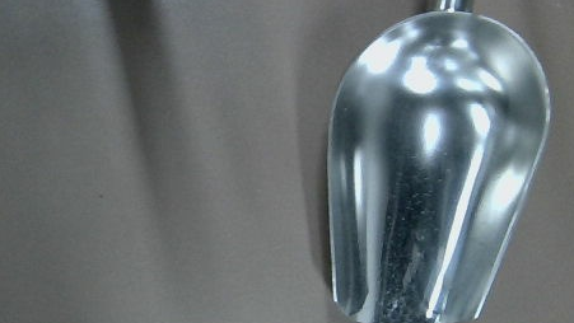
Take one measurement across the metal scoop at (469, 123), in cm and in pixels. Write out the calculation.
Actual span ≈ 9.1 cm
Edge pixels: (341, 81), (541, 148)
Span in pixels = sqrt((541 - 341)^2 + (148 - 81)^2) = 211 px
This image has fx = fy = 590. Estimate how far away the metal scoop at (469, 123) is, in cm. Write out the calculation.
Distance from the camera = focal length * actual span / span in pixels = 590 * 9.1 / 211 = 25.4 cm
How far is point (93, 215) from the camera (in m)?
0.30
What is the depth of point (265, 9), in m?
0.30
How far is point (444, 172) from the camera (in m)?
0.25
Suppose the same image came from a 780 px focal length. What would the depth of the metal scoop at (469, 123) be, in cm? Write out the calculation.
Distance from the camera = focal length * actual span / span in pixels = 780 * 9.1 / 211 = 33.6 cm
